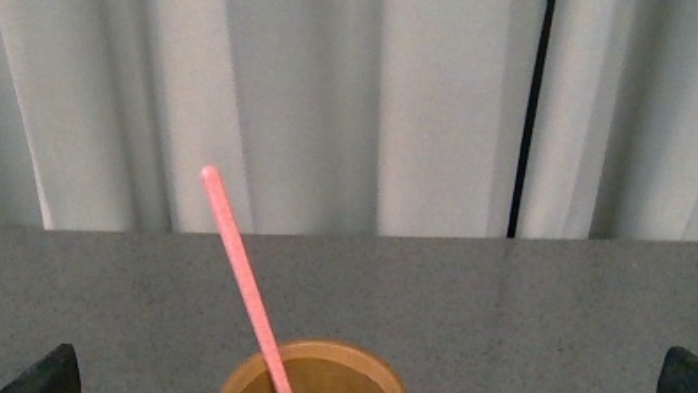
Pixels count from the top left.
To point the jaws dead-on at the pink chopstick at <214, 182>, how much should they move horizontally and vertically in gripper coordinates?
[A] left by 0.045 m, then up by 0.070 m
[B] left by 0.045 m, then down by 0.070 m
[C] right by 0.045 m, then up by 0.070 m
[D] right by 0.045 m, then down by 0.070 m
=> B
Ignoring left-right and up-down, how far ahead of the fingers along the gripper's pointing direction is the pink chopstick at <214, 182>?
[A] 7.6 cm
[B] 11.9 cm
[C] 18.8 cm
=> C
